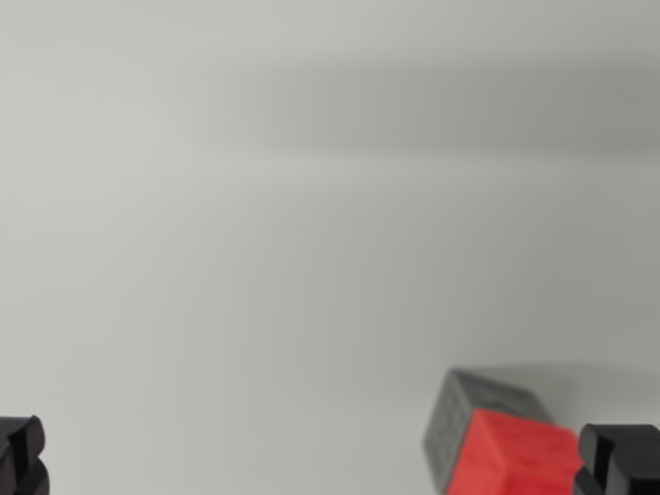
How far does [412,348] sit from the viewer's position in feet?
1.322

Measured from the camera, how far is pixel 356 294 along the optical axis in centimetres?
39.4

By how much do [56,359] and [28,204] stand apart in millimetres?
94

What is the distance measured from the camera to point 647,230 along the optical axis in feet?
1.276

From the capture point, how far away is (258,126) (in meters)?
0.369

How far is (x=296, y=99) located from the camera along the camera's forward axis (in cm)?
36.7

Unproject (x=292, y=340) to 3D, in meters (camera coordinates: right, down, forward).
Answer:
(-0.022, 0.056, 0.400)

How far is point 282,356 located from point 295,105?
5.83 inches

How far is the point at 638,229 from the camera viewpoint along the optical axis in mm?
389

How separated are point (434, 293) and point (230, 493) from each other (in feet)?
0.596

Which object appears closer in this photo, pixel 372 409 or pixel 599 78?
pixel 599 78

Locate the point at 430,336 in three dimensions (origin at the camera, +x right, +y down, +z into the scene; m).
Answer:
(0.060, 0.054, 0.401)

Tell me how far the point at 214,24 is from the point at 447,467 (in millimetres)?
269

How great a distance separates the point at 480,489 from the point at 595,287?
0.145 m

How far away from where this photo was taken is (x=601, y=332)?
1.324 feet

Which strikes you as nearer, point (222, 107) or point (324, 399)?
point (222, 107)

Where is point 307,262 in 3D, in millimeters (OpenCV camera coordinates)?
(-13, 9, 389)

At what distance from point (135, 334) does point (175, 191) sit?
0.090m

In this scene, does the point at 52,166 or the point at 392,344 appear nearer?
the point at 52,166

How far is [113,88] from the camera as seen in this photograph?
0.363 meters

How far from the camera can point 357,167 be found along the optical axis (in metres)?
0.376
